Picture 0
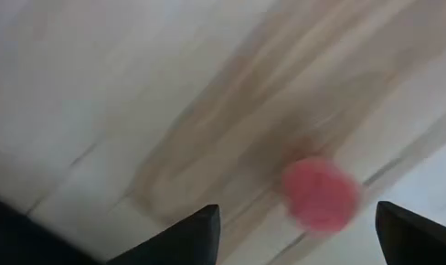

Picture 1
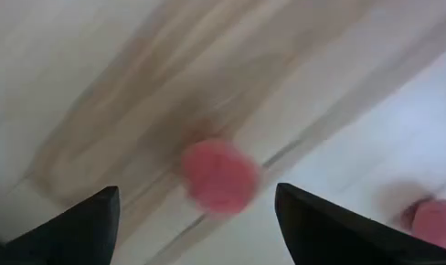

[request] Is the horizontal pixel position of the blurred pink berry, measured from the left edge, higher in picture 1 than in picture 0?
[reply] No.
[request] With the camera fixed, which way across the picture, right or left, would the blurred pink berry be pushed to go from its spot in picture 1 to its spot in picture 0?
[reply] Right.
